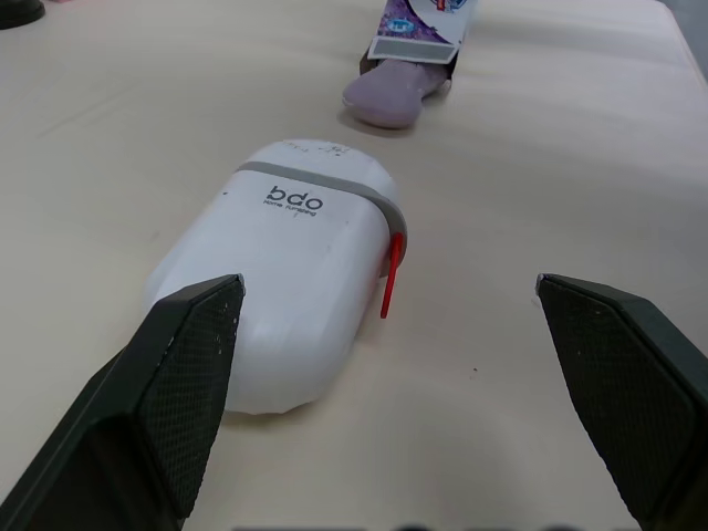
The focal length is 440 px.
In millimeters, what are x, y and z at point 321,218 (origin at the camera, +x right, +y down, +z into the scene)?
(-11, -15, 137)

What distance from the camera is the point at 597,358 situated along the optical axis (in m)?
0.079

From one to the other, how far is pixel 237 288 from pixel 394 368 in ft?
0.203

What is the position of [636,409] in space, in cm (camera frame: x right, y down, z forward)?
(4.5, 2.3, 6.8)

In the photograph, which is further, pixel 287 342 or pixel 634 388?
pixel 287 342

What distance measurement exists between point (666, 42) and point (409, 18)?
0.268 meters

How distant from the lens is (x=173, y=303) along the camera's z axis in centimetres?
7.5

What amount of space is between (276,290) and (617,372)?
79mm

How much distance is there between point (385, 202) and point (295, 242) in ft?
0.122

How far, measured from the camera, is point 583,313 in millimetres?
84

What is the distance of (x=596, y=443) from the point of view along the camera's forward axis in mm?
79

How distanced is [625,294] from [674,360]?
0.019 metres

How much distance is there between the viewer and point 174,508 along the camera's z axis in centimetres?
6.6

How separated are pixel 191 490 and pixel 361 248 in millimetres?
83

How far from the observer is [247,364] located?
10.5cm

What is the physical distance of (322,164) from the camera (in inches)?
6.14

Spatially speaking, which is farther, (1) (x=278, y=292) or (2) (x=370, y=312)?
(2) (x=370, y=312)

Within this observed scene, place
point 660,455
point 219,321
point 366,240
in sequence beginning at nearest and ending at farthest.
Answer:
1. point 660,455
2. point 219,321
3. point 366,240

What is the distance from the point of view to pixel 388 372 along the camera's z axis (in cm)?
13.9

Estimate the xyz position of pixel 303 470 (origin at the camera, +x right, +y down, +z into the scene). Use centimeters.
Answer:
(-1.4, 5.5, 11.5)

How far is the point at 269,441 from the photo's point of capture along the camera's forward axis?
4.74 inches

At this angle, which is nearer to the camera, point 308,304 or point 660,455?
point 660,455

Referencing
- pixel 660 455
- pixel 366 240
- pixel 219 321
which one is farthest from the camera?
pixel 366 240
